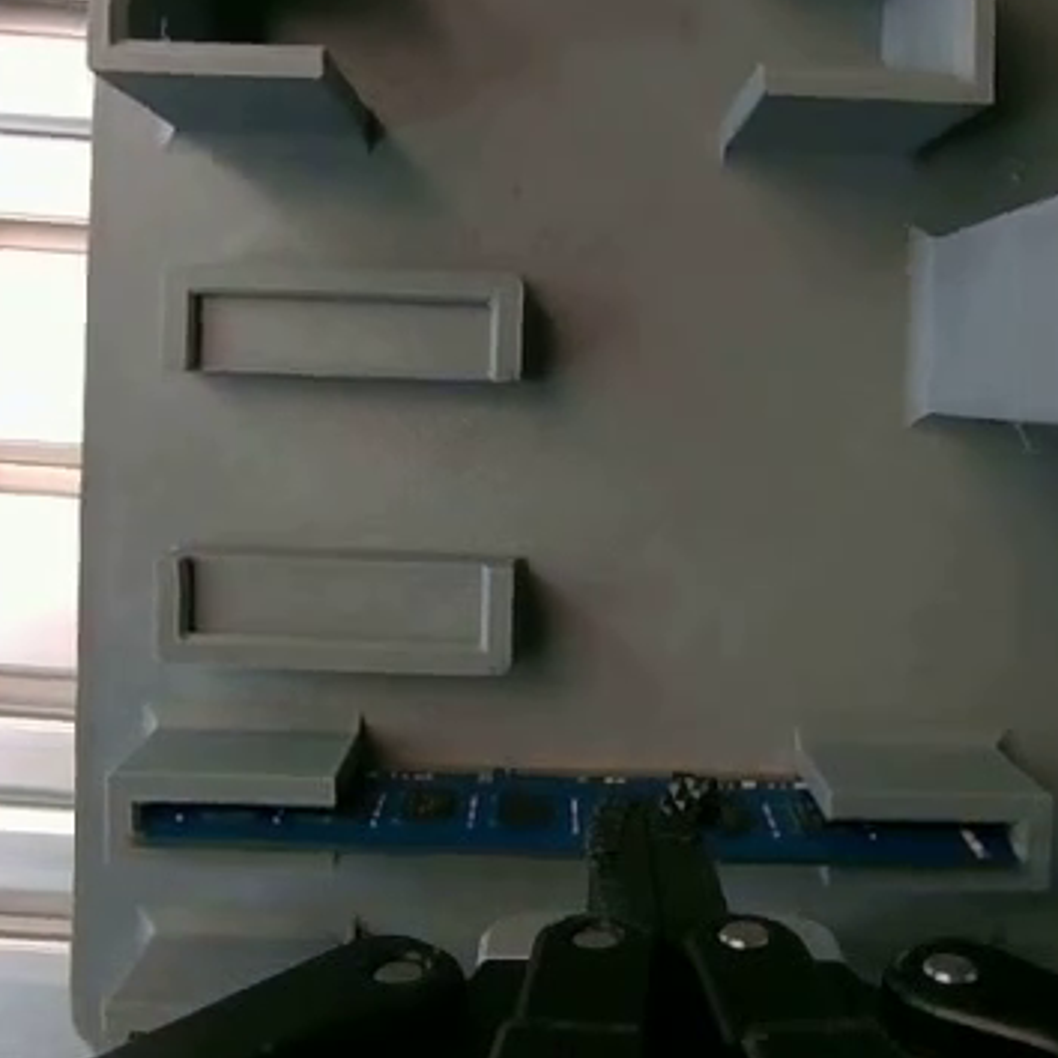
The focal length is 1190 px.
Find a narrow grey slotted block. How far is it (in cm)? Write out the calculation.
Pixel: (234, 608)
Edge pixels: (163, 604), (509, 619)
Size in the image = sqrt((509 - 163)^2 + (619 - 604)^2) = 346 px
Actual size ≈ 5.6 cm
Distance = focal length * actual size / size in the image = 1190 * 5.6 / 346 = 19.3 cm
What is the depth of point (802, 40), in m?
0.203
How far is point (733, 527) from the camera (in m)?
0.203
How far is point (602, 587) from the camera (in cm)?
20.3
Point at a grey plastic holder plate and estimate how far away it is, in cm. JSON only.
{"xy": [766, 563], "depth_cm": 20.4}
